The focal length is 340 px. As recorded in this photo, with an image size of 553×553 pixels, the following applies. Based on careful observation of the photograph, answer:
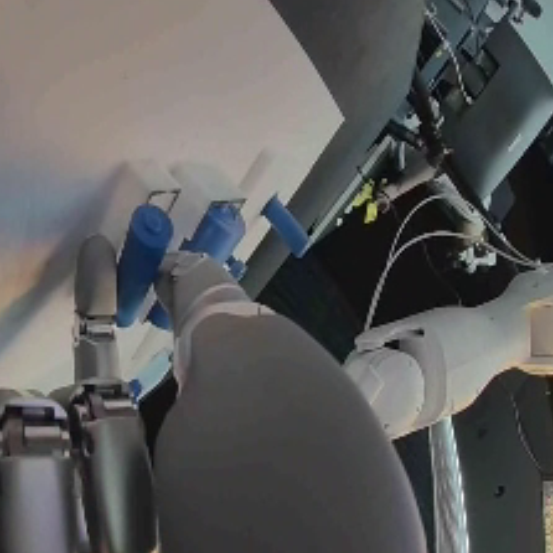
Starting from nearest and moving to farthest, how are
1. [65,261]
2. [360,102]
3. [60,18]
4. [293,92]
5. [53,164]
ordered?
[60,18] → [53,164] → [65,261] → [293,92] → [360,102]

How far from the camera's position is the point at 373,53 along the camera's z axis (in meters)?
0.295

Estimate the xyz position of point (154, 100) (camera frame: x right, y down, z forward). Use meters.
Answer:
(-0.036, -0.047, 0.100)

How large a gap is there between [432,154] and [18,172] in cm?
89.9

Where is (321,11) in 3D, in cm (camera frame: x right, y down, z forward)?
(3.1, -10.9, 16.3)

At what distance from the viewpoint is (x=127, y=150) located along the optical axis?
0.337 feet

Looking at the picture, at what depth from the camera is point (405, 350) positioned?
41.2 centimetres

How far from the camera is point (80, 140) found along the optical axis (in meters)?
0.081

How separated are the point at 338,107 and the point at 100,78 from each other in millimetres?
268

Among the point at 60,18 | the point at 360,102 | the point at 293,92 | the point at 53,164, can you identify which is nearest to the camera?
the point at 60,18

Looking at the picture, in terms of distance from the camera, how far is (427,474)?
8.278 feet

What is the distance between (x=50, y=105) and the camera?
0.066 m

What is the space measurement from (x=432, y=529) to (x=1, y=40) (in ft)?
9.260

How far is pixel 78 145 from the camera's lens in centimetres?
8.1

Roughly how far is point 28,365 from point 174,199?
0.304 feet

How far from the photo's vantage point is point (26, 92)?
0.189 ft

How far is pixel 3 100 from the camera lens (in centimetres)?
5.3

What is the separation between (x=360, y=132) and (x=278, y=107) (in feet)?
1.168

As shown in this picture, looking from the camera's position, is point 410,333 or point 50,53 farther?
point 410,333

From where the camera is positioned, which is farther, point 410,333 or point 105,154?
point 410,333

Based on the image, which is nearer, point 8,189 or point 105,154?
point 8,189

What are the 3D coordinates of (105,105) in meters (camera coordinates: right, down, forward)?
(-0.044, -0.041, 0.083)

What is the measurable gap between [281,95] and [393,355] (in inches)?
11.03
